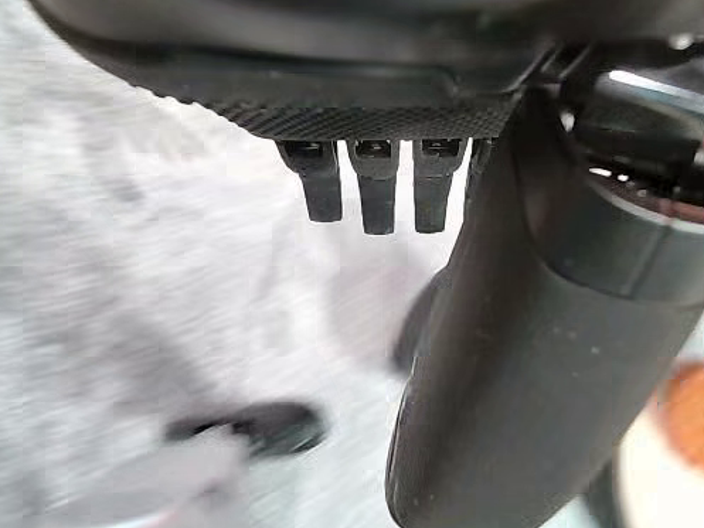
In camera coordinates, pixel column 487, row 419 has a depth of 6.9cm.
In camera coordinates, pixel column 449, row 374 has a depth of 7.1cm.
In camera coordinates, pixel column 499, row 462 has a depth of 7.3cm.
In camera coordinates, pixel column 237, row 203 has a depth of 63.1cm.
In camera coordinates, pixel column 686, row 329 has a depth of 5.3cm.
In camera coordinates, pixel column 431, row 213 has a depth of 16.4cm.
